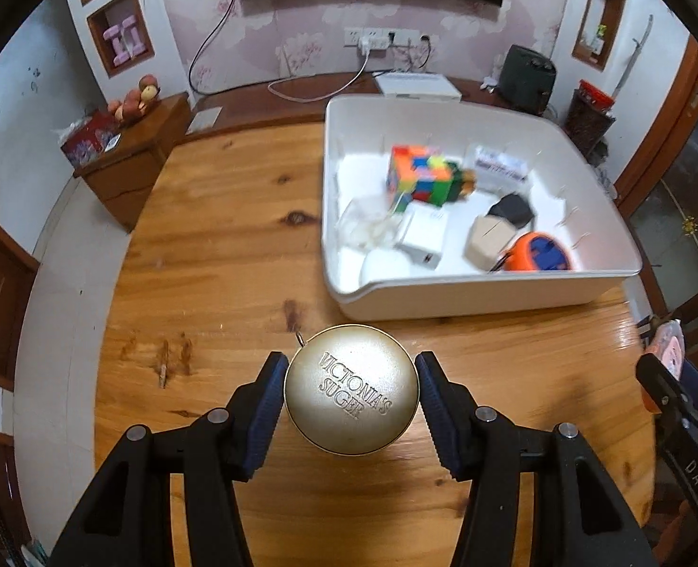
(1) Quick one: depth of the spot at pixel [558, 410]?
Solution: About 205 millimeters
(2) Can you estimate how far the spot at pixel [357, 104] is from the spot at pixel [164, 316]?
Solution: About 311 millimeters
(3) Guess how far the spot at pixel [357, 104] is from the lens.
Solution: About 287 millimeters
